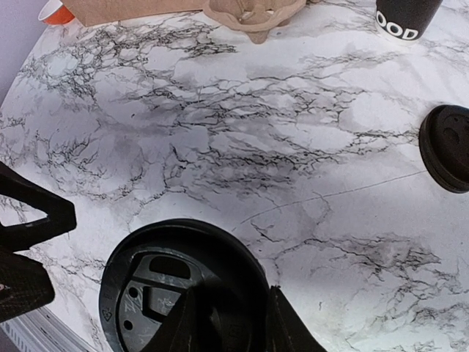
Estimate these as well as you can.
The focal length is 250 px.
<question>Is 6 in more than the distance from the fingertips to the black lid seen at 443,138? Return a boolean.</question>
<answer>false</answer>
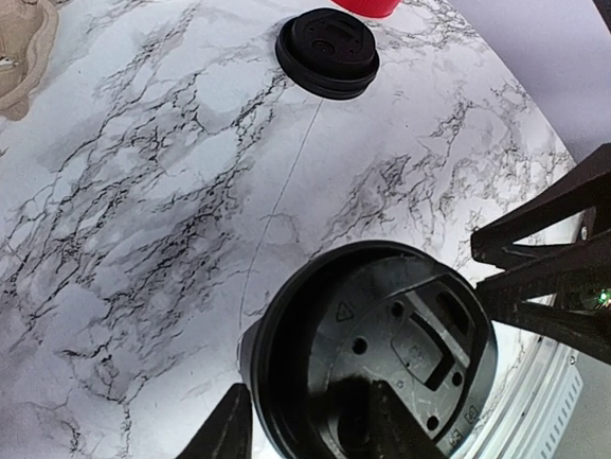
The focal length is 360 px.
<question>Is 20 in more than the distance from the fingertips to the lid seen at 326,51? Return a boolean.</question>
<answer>true</answer>
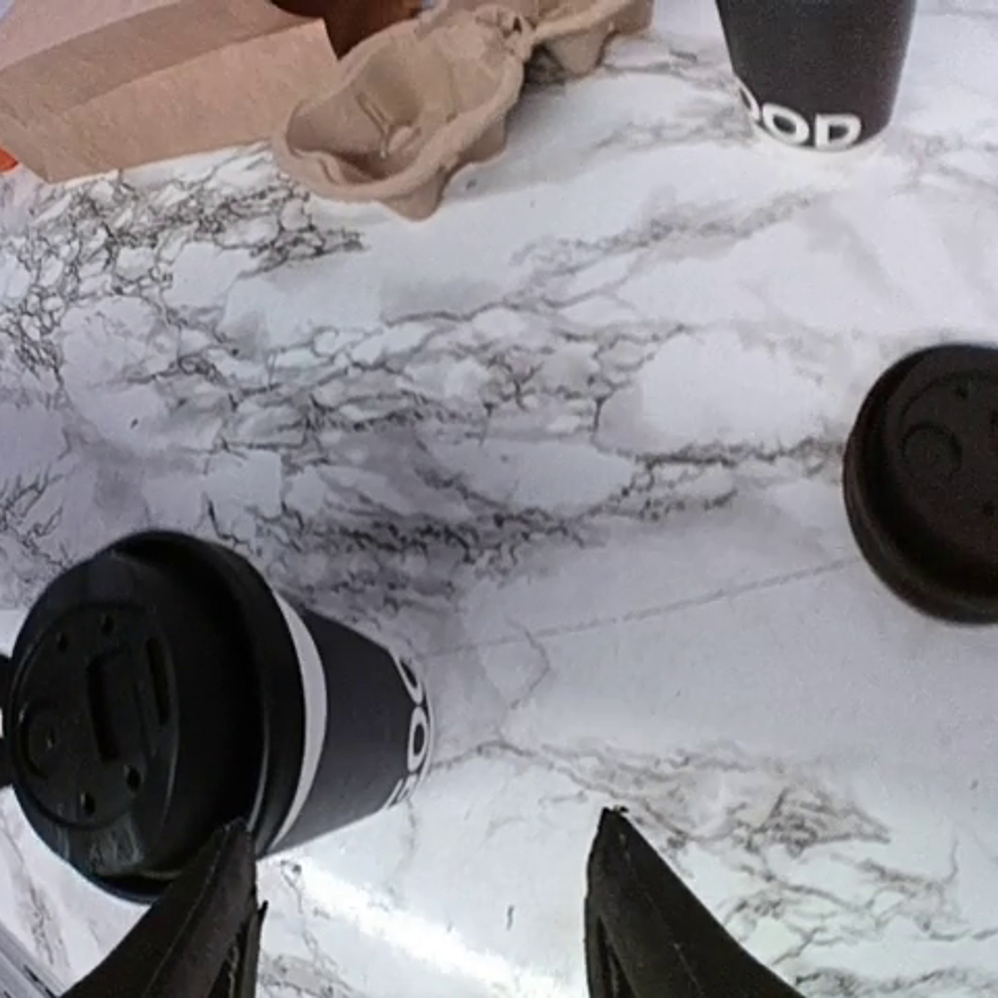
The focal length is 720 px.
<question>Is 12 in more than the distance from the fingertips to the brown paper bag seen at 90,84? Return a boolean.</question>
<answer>false</answer>
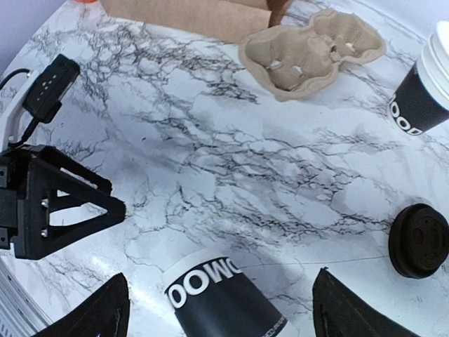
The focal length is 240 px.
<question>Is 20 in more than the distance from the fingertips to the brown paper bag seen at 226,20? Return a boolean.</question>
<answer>true</answer>
